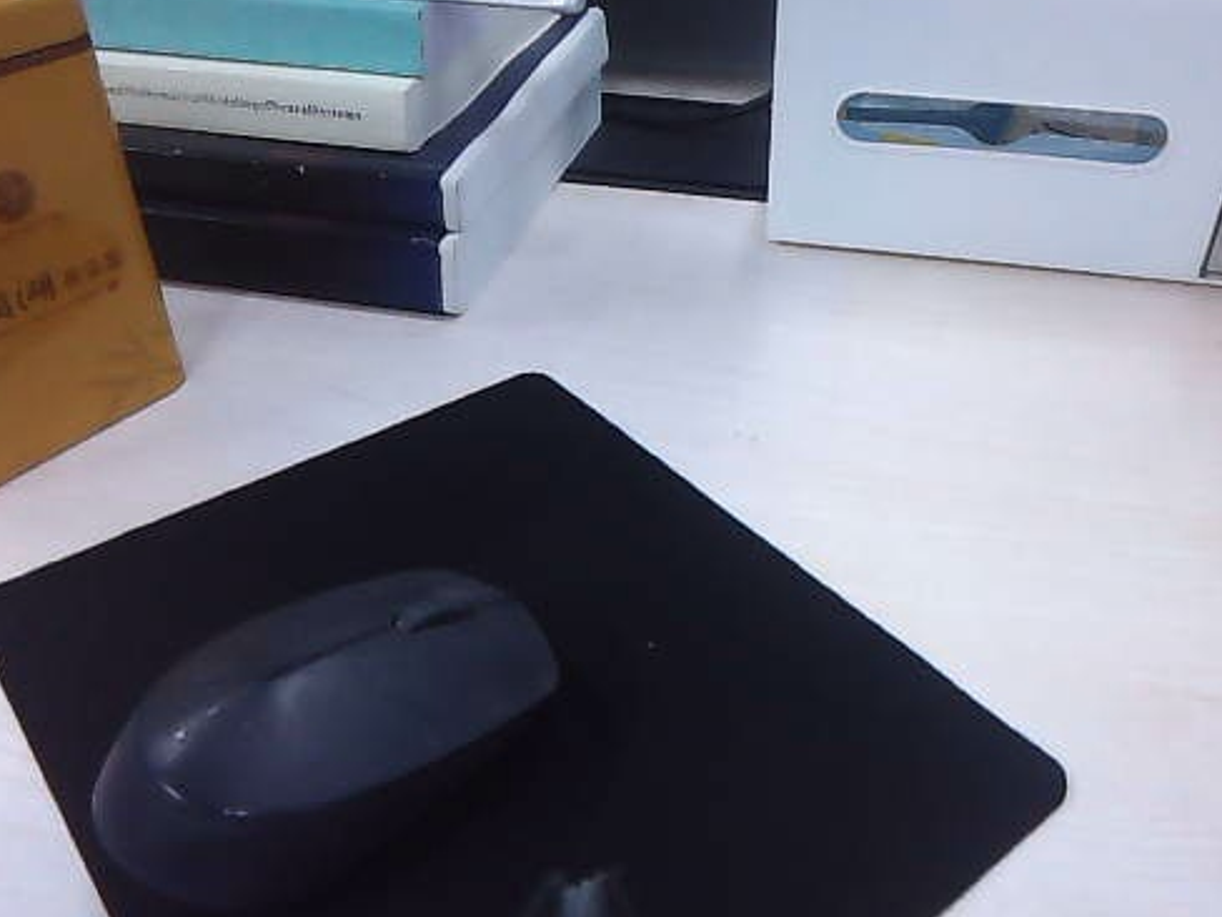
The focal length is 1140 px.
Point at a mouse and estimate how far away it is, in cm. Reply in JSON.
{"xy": [304, 735], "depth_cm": 22.6}
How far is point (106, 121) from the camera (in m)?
0.332
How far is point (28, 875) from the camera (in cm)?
23.8
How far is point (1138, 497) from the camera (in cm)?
34.7
